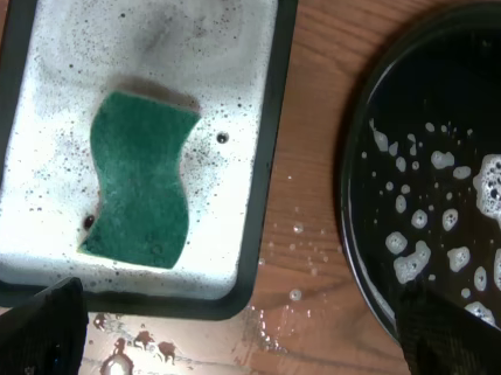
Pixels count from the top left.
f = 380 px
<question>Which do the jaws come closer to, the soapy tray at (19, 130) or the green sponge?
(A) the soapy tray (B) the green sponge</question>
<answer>(B)</answer>
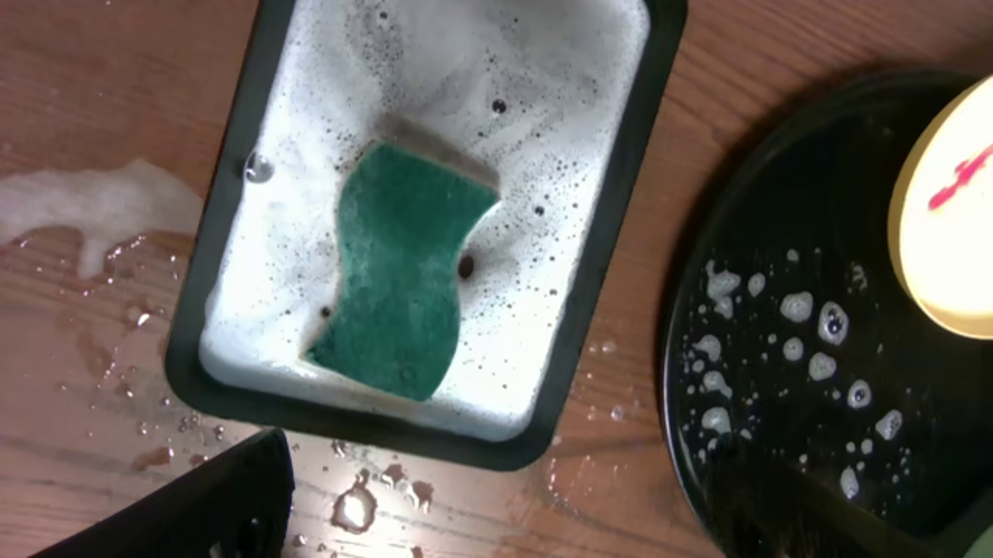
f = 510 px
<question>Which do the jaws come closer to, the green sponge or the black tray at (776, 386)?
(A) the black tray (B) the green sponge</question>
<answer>(B)</answer>
